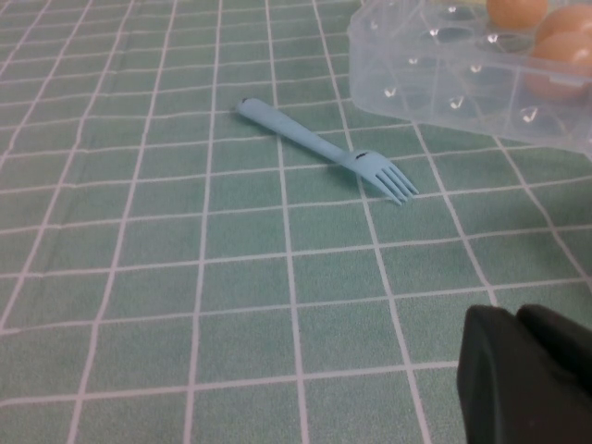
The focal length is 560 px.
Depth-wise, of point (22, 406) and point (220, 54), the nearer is point (22, 406).
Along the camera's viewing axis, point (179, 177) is 0.367 m out.
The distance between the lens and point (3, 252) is 0.325 m.
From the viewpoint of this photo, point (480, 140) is 0.370 m away.
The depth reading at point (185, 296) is 0.289 m.
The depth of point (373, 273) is 0.290 m.
